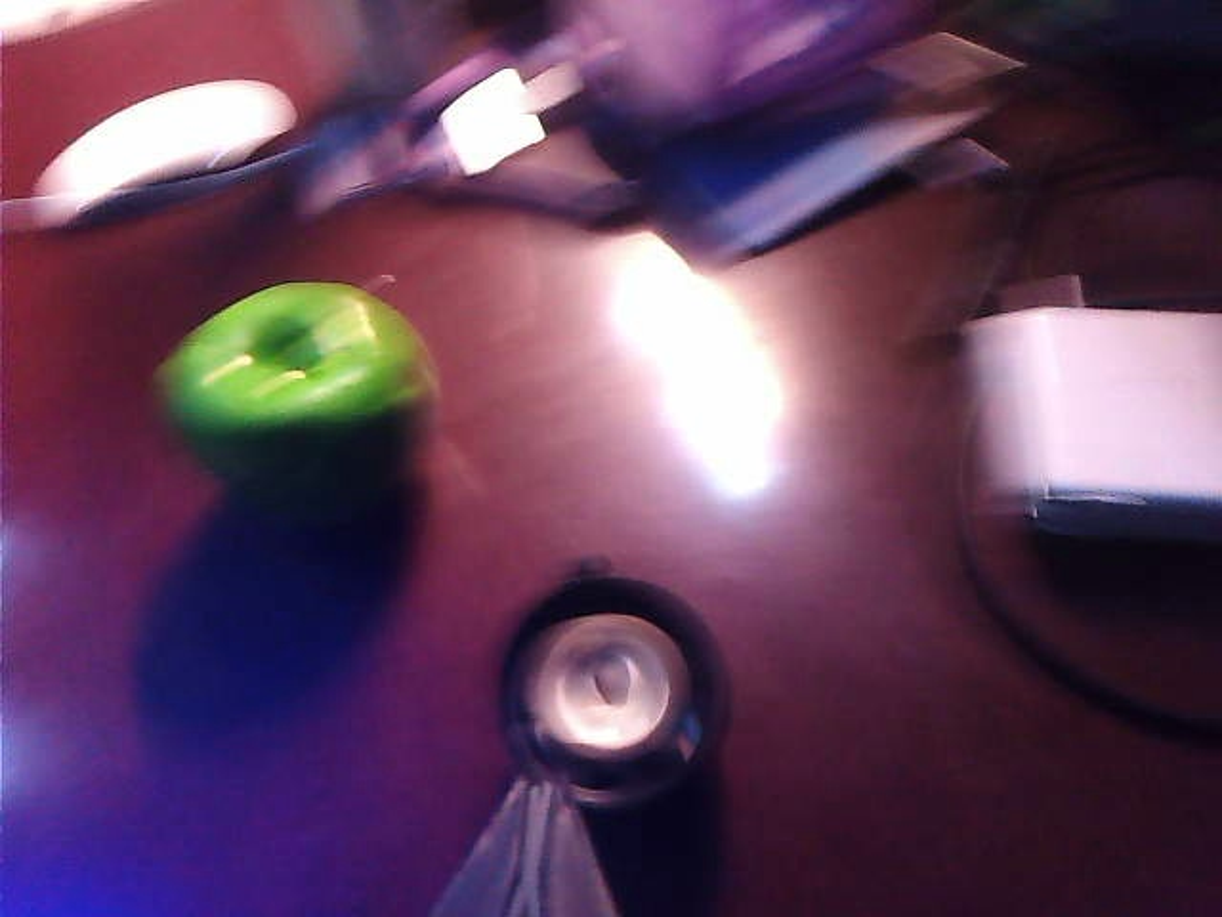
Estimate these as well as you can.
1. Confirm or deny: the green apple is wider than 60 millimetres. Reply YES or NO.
YES
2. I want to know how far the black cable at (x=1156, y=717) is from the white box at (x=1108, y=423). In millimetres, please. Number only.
94
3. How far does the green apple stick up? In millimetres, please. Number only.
69
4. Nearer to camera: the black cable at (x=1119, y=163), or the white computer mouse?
black cable
